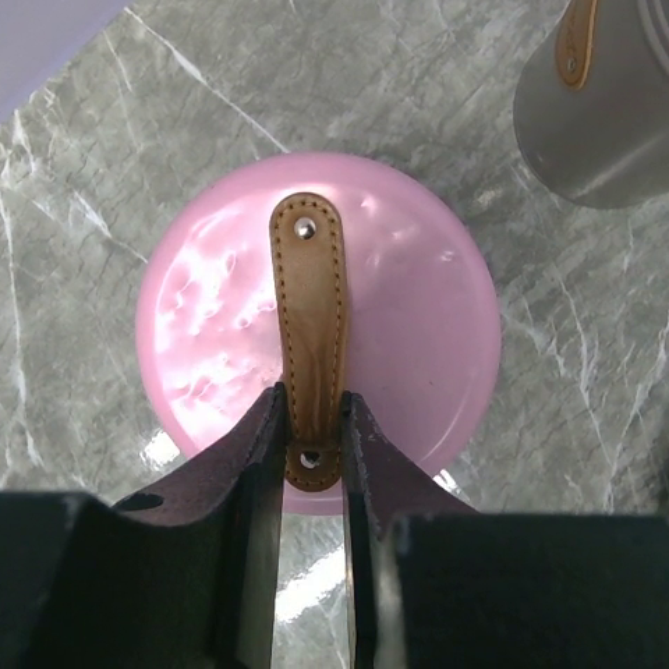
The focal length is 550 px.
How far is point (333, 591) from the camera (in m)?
0.328
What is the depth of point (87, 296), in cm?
31.6
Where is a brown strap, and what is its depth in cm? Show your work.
Position in the image: (310, 293)
Endpoints: (304, 192), (323, 491)
Apparent size = √((323 - 304)² + (491 - 192)²) = 300 px
Real size ≈ 8.3 cm
Distance = focal length · real size / apparent size = 550 · 8.3 / 300 = 15.2 cm
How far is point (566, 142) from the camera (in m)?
0.255
